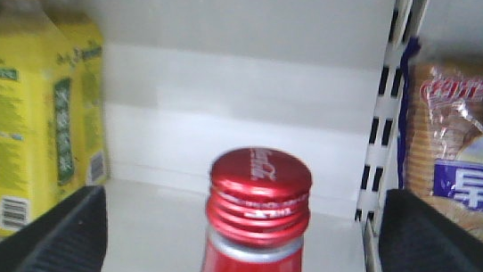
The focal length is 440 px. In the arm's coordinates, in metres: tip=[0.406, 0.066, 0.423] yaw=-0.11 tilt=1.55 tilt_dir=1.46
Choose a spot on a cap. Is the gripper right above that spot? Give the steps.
Cap: pixel (261, 190)
Spot straight below the gripper: (248, 217)
Gap right in the picture ≈ 0.001 m
Gap up in the picture ≈ -0.013 m, after correcting for the viewing angle (in raw pixels, the point is above the landing spot)
Picture right, in the arm's axes = (cos(yaw), sin(yaw)) = (cos(-0.11), sin(-0.11)) = (0.994, -0.110)
Picture up, in the arm's axes = (-sin(yaw), cos(yaw)) = (0.110, 0.994)
Move = gap right · picture right + gap up · picture up = 0.001 · (0.994, -0.110) + (-0.013) · (0.110, 0.994) = (0.000, -0.013) m
Target = tip + move = (0.406, 0.066) + (0.000, -0.013) = (0.406, 0.053) m
Distance to move = √(0.000² + (-0.013)²) = 0.013 m
Lined up (within 0.02 m)? 0.013 < 0.02, so yes
